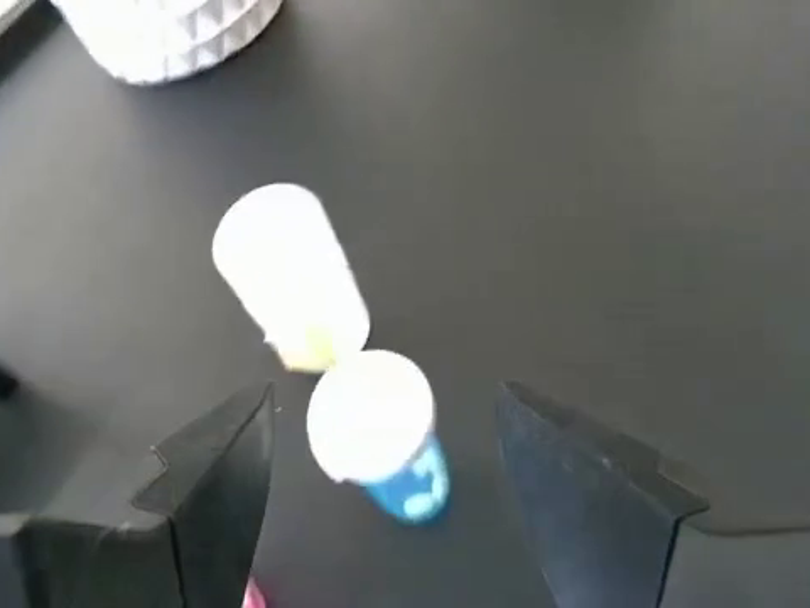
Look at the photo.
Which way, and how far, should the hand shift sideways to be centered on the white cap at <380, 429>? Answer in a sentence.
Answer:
The side-to-side move that centers the gripper on the white cap at <380, 429> is 0.1 centimeters left.
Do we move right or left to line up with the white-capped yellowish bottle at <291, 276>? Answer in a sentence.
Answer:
From the hand's current position, the white-capped yellowish bottle at <291, 276> is to the left.
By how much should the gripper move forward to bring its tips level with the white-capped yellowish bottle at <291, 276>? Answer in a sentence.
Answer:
The forward offset of the white-capped yellowish bottle at <291, 276> from the gripper's fingertips along the gripper's axis is 4.6 centimeters.
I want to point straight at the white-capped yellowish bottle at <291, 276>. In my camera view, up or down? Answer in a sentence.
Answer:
Judging by the wrist camera, the tool tip reaches alignment with the white-capped yellowish bottle at <291, 276> by moving up.
